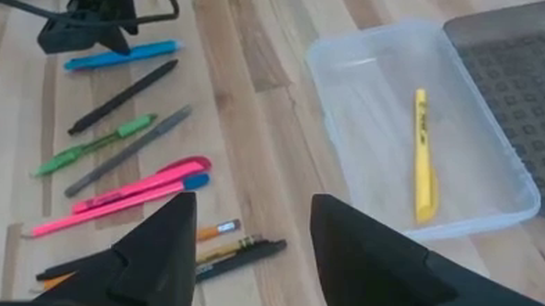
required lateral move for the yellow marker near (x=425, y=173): right
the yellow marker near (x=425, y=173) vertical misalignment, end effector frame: down by 4.4 inches
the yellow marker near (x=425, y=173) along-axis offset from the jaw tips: 9.8 inches
